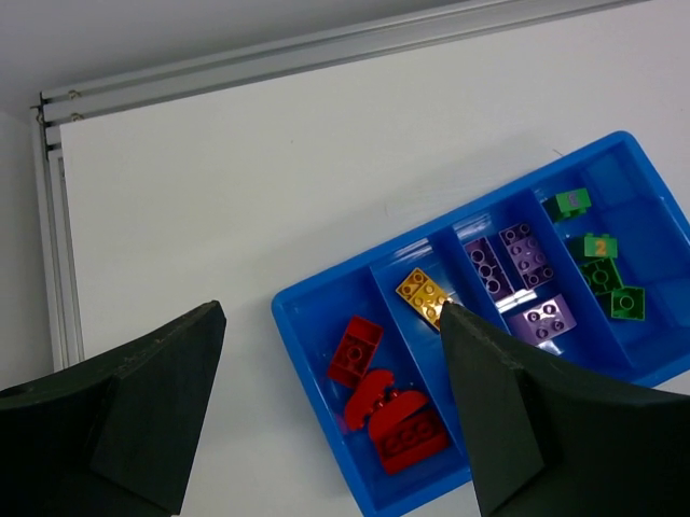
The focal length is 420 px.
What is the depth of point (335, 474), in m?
0.406
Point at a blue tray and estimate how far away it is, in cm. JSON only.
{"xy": [633, 209], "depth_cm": 38.7}
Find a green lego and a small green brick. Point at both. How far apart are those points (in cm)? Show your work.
Green lego: pixel (623, 304), depth ≈ 39.9 cm
Small green brick: pixel (602, 275), depth ≈ 39.4 cm
Offset across the image ≈ 3.7 cm
Depth offset = 39.9 - 39.4 = 0.5 cm
Distance = sqrt(offset across the image^2 + depth offset^2) = sqrt(3.7^2 + 0.5^2) = 3.7 cm
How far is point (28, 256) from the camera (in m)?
0.523
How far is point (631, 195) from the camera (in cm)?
38.3
